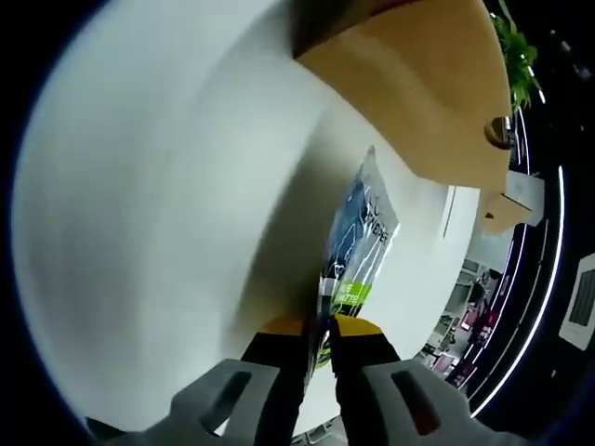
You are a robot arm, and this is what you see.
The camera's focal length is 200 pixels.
From where this photo was taken, how far away is the spot at pixel (x=430, y=246)? No need to be exact. Answer: 0.26 m
From where this photo was taken, how far away is the spot at pixel (x=274, y=106)? No need to be exact. Answer: 0.08 m
From where this photo was taken, how far away is the spot at pixel (x=383, y=72)? No need to be exact. Answer: 0.07 m
From where this photo was taken, how far away is the spot at pixel (x=339, y=334)? No need to be exact. Answer: 0.08 m
From where this photo was taken, how far away is the spot at pixel (x=234, y=244)? No need to be exact. Answer: 0.08 m
From where this photo was taken, how far away is the spot at pixel (x=428, y=207)? No need to be exact. Answer: 0.21 m
